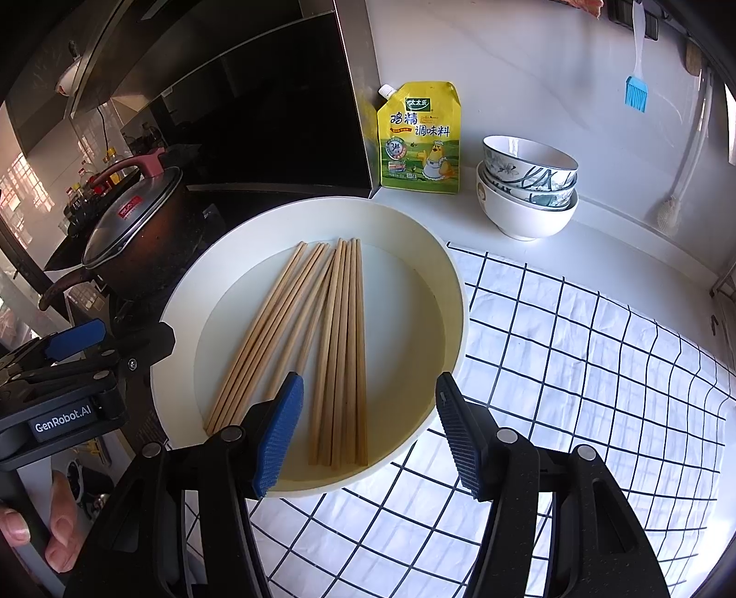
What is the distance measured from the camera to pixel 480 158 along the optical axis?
0.358 m

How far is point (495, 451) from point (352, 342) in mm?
186

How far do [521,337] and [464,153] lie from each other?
0.275 metres

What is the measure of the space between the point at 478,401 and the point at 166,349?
236 mm

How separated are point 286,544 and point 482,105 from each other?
53.7 cm

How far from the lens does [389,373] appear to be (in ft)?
0.746

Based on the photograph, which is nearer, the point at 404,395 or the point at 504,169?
the point at 404,395

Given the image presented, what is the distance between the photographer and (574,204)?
0.250 m

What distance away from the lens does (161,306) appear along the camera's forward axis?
12.33 inches

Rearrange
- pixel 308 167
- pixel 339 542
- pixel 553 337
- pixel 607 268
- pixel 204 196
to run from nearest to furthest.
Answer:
1. pixel 339 542
2. pixel 553 337
3. pixel 607 268
4. pixel 308 167
5. pixel 204 196

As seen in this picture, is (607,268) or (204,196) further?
(204,196)

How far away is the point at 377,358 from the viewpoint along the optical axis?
0.238 metres

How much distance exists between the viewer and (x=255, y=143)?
0.426 metres

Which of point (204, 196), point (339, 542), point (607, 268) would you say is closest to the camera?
point (339, 542)

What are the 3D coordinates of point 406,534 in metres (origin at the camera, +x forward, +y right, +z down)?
(0.164, 0.030, 0.184)

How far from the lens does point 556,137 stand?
0.901ft

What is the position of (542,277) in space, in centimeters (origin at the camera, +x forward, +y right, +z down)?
(26.6, 18.8, -2.5)

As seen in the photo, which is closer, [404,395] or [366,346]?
[404,395]

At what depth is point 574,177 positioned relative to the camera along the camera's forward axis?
22.4 centimetres

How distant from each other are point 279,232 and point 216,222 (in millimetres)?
139

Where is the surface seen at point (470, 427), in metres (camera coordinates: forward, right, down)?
(0.076, 0.031, 0.039)

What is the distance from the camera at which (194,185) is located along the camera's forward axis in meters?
0.620

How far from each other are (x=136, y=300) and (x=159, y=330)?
270 mm
